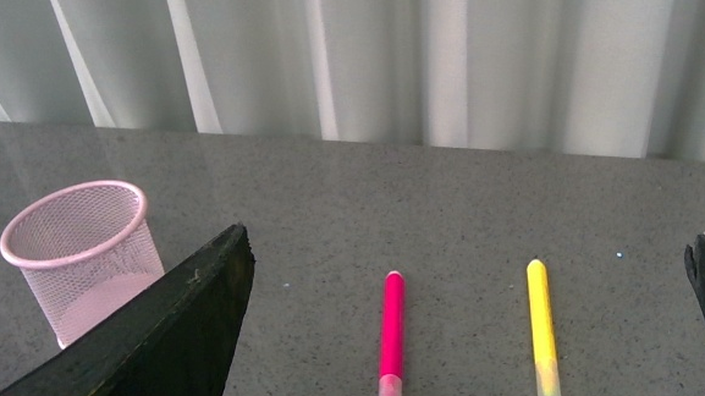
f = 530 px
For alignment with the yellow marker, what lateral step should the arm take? 8.1 cm to the right
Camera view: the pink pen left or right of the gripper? left
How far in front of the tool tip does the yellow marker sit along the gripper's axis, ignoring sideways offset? 18.1 cm
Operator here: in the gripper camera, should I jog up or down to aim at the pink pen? down
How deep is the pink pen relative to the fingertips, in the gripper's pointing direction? 17.8 cm
